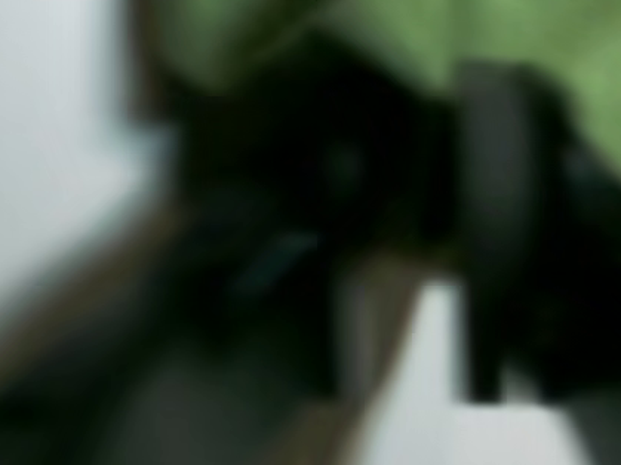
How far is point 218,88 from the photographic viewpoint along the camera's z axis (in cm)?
11.1

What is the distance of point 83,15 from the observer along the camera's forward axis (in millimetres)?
108

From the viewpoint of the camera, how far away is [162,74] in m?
0.11

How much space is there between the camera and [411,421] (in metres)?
0.13

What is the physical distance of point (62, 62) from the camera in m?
0.11

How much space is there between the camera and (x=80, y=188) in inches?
4.31

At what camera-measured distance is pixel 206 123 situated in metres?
0.11

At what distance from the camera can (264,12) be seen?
0.368 feet
